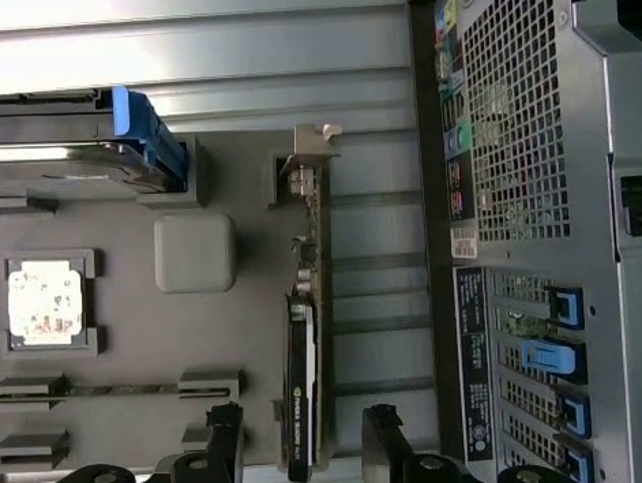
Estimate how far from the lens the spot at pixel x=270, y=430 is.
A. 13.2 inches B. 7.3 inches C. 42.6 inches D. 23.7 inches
A
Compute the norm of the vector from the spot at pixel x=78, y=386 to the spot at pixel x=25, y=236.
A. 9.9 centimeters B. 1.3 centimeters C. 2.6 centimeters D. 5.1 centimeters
A
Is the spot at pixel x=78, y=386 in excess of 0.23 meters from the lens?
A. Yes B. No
A
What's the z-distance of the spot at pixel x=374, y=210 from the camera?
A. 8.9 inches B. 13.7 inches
B
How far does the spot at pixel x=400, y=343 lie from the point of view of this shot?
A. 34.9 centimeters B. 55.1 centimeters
A
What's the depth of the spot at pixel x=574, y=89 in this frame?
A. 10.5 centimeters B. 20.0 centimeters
B
